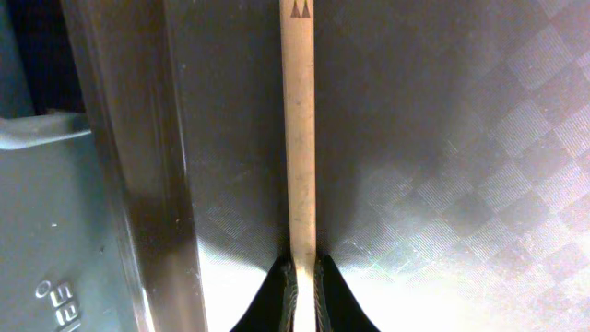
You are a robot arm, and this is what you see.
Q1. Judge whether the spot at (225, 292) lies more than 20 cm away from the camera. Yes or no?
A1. no

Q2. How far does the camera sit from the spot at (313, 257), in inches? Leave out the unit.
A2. 3.6

